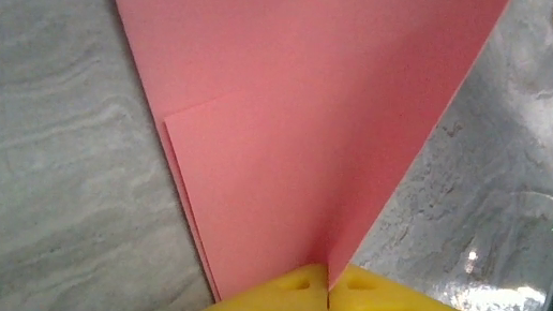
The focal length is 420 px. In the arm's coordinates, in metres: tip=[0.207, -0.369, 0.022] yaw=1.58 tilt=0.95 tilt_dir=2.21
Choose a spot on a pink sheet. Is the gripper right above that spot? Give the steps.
Pink sheet: pixel (310, 15)
Spot straight below the gripper: (299, 280)
Offset right in the image ≈ 0.001 m
Offset up in the image ≈ 0.062 m
Image right, in the arm's axes = (cos(yaw), sin(yaw)) = (cos(1.58), sin(1.58)) = (-0.009, 1.000)
Image up, in the arm's axes = (-sin(yaw), cos(yaw)) = (-1.000, -0.009)
Move = offset right · image right + offset up · image up = 0.001 · (-0.009, 1.000) + 0.062 · (-1.000, -0.009) = (-0.062, 0.000) m
Target = tip + move = (0.207, -0.369) + (-0.062, 0.000) = (0.145, -0.369) m
Length of the move = √((-0.062)² + 0.000²) = 0.062 m
Lined up (within 0.02 m)? 0.062 ≥ 0.02, so no
